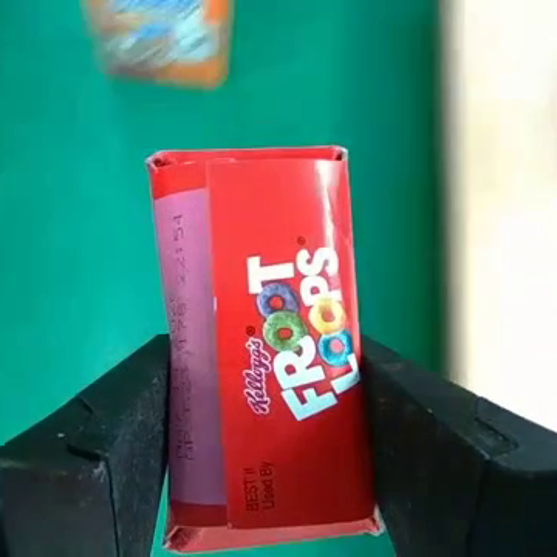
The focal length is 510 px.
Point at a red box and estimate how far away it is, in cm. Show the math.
Location: (269, 463)
Opposite edges: (173, 352), (360, 343)
Apparent size = sqrt((360 - 173)^2 + (352 - 343)^2) = 187 px
Physical size: about 3.3 cm
Depth = focal length * physical size / apparent size = 510 * 3.3 / 187 = 9.0 cm
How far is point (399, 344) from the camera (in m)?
0.278
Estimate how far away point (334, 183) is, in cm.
8.9
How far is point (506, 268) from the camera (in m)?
0.249
